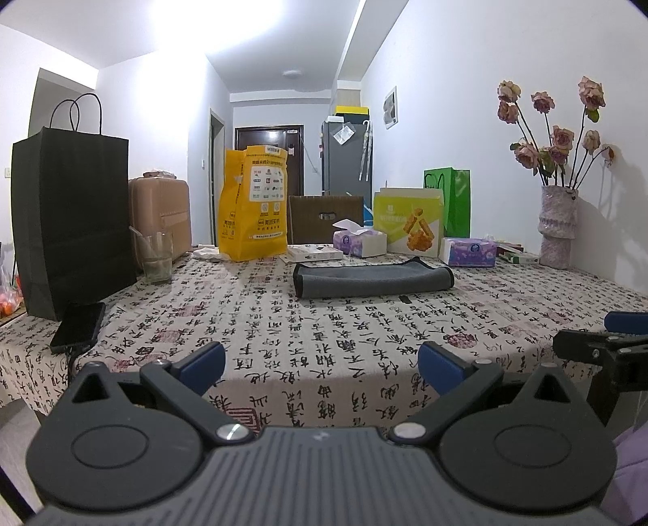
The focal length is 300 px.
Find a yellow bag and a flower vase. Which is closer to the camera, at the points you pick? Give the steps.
Yellow bag: at (252, 208), depth ≈ 75.0 cm
Flower vase: at (557, 226), depth ≈ 65.0 cm
Compare the depths: 65.0 < 75.0
Closer: flower vase
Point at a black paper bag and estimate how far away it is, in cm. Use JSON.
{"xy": [69, 218], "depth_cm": 37.0}
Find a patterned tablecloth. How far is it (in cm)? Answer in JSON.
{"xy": [324, 336], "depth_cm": 36.3}
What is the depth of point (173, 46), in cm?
232.5
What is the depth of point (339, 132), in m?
3.207
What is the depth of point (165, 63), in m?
2.382
